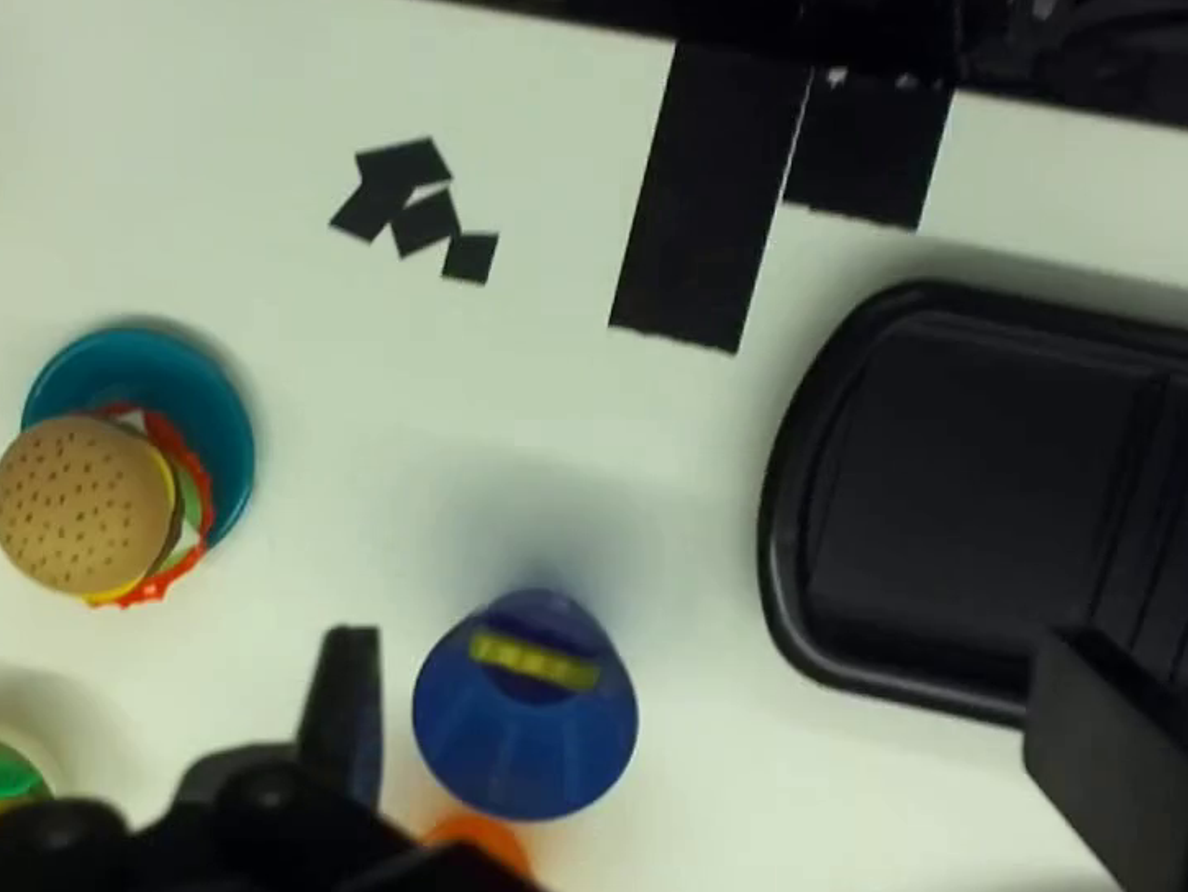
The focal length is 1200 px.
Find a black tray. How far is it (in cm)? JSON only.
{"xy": [952, 528], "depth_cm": 45.5}
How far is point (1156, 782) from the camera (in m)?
0.129
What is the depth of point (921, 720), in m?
0.474
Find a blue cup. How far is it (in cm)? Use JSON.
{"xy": [528, 748], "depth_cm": 43.1}
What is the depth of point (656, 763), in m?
0.491
